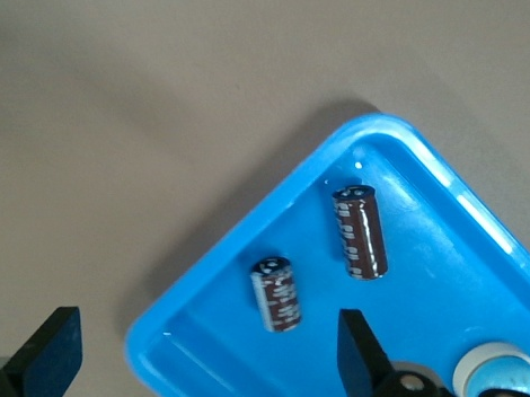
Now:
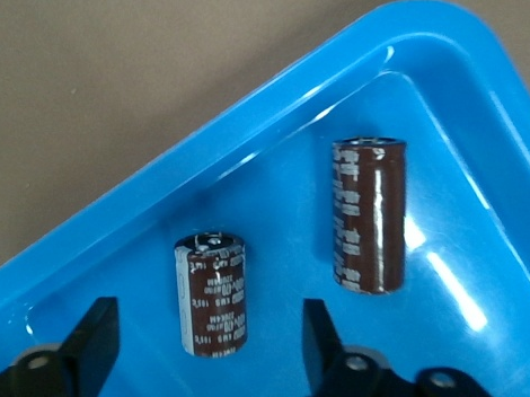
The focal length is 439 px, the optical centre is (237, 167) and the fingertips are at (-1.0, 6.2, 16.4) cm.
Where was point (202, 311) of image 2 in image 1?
[274, 307]
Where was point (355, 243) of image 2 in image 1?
[355, 253]
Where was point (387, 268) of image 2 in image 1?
[376, 263]
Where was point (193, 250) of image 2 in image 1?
[262, 274]
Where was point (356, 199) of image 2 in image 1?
[351, 229]
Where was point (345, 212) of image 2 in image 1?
[346, 237]
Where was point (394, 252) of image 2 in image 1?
[379, 253]
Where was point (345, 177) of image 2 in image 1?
[342, 217]
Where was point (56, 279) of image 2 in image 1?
[185, 304]
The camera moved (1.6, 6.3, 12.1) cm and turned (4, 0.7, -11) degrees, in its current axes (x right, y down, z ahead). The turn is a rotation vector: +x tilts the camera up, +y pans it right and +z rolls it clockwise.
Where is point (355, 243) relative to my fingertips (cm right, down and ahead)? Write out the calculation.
Same point in image 1: (355, 253)
Lens distortion: small
Corrected for the turn = (355, 253) rotated by (-4, -0.7, 11) degrees = (330, 306)
Parallax in y = 306 − 243 = 63 px
Pixels from centre = 306 − 167 = 139 px
Depth = (focal length × move down − pixels from centre × move ahead) ÷ parallax = (439 × 6.3 − 139 × 12.1) ÷ 63 = (2765.7 − 1681.9) ÷ 63 = 1083.8 ÷ 63 = 17.2 cm
Right of the camera = (x − centre x) × depth ÷ focal length = (355 − 237) × 17.2 ÷ 439 = 4.6 cm
Down from the camera = (y − centre y) × depth ÷ focal length = (243 − 167) × 17.2 ÷ 439 = 3.0 cm
From the fingertips = (right, down, depth) − fingertips = (4.6, 3.0, 17.2) − (-1.0, 6.2, 16.4) = (5.6, -3.2, 0.8) cm
Between the fingers? no
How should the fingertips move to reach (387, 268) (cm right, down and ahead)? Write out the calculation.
Same point in image 1: (376, 263)
Lens distortion: small
Corrected for the turn = (376, 263) rotated by (-4, -0.7, 11) degrees = (349, 320)
Parallax in y = 320 − 268 = 52 px
Pixels from centre = 320 − 167 = 153 px
Depth = (focal length × move down − pixels from centre × move ahead) ÷ parallax = (439 × 6.3 − 153 × 12.1) ÷ 52 = (2765.7 − 1851.3) ÷ 52 = 914.4 ÷ 52 = 17.6 cm
Right of the camera = (x − centre x) × depth ÷ focal length = (387 − 237) × 17.6 ÷ 439 = 6.0 cm
Down from the camera = (y − centre y) × depth ÷ focal length = (268 − 167) × 17.6 ÷ 439 = 4.0 cm
From the fingertips = (right, down, depth) − fingertips = (6.0, 4.0, 17.6) − (-1.0, 6.2, 16.4) = (7.0, -2.2, 1.2) cm
Between the fingers? no
